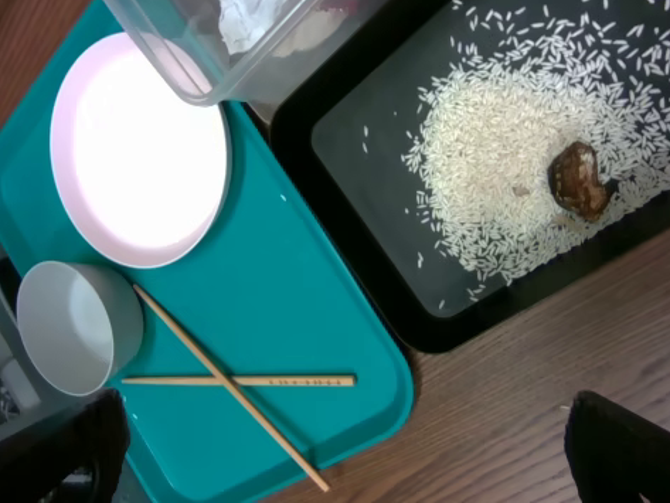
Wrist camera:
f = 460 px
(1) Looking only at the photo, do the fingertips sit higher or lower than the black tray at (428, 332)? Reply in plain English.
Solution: In the photo, the fingertips appear lower than the black tray at (428, 332).
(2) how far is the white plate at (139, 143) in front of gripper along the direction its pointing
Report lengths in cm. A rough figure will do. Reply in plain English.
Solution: Roughly 31 cm ahead of the tips.
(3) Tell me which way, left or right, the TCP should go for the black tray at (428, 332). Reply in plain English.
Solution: Confirmed: right.
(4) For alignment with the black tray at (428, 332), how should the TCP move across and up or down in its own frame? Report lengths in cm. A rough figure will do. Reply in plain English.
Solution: It's 6 cm right and 11 cm down.
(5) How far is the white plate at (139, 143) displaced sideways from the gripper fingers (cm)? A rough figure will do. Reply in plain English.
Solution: Maybe 17 cm left.
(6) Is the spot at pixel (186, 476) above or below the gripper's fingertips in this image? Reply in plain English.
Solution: The spot at pixel (186, 476) appears below the gripper's fingertips in the image.
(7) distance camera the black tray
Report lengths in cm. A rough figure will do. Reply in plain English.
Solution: The camera is 31 cm from the black tray.
